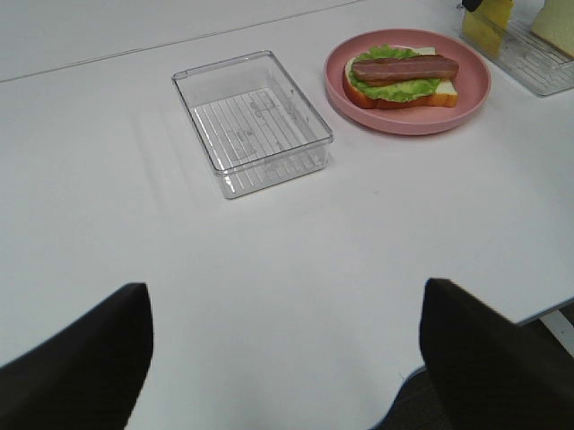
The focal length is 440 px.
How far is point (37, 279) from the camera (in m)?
0.42
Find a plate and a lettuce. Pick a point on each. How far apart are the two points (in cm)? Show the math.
Plate: at (421, 120), depth: about 54.7 cm
Lettuce: at (409, 90), depth: about 55.3 cm
Difference across the image: about 4.1 cm
Depth difference = 55.3 - 54.7 = 0.6 cm
Distance = sqrt(difference across the image^2 + depth difference^2) = sqrt(4.1^2 + 0.6^2) = 4.1 cm
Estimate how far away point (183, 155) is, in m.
0.52
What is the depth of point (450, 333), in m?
0.10
